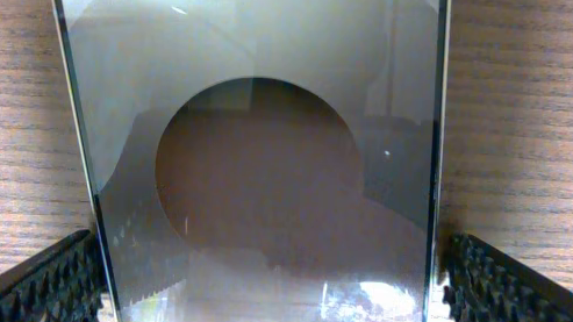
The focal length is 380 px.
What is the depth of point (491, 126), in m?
0.09
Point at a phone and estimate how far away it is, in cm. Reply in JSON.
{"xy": [253, 33], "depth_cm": 7.4}
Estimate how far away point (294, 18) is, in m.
0.07
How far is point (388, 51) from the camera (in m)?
0.07
